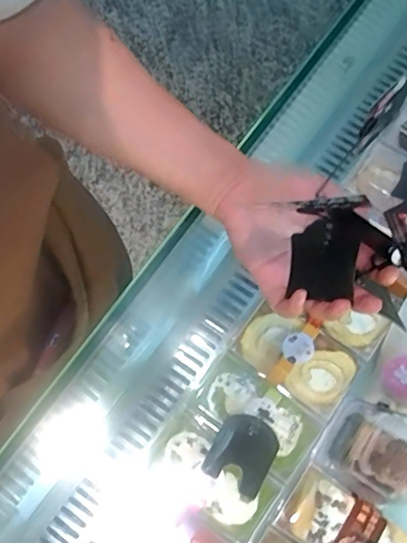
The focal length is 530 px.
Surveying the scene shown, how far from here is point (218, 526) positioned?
0.60 m

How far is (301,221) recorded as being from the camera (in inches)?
16.76

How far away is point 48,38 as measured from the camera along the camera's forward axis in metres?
0.37

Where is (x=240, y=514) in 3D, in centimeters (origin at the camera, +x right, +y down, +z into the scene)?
(4.3, 28.3, 60.4)

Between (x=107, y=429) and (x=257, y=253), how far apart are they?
0.35 meters

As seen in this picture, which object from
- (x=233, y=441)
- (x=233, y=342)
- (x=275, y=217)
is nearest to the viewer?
(x=275, y=217)

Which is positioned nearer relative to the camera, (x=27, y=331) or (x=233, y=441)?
(x=27, y=331)

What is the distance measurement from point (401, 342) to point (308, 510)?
0.733 feet

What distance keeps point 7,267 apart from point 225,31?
152.9 cm

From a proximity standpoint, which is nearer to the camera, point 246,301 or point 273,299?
point 273,299

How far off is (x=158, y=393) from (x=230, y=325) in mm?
128

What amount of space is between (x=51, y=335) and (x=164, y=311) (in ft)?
0.99

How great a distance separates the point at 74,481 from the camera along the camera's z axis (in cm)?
63.0

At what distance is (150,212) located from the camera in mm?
1468

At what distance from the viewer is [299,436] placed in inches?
25.15

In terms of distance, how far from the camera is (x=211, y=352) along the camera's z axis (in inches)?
26.71

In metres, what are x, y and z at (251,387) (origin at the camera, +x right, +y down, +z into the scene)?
(0.059, 0.142, 0.644)

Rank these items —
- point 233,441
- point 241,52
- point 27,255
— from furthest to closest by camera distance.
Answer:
point 241,52 → point 233,441 → point 27,255

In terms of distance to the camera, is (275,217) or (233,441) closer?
(275,217)

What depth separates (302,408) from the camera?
0.65m

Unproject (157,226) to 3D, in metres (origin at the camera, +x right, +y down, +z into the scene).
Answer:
(-0.126, -0.122, 1.465)

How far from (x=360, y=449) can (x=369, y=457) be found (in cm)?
1.4

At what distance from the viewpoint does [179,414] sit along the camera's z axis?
2.128 ft
